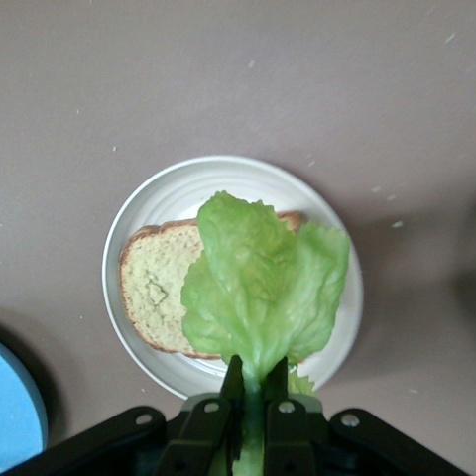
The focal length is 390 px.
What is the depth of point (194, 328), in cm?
15.8
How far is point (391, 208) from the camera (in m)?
0.278
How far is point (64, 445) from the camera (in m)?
0.100
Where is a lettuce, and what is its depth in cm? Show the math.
Location: (262, 290)
Opposite edges: (183, 287), (333, 325)
Apparent size = √((333 − 183)² + (325 − 287)²) = 155 px
Physical size ≈ 6.4 cm
Depth = focal length × physical size / apparent size = 390 × 6.4 / 155 = 16.1 cm
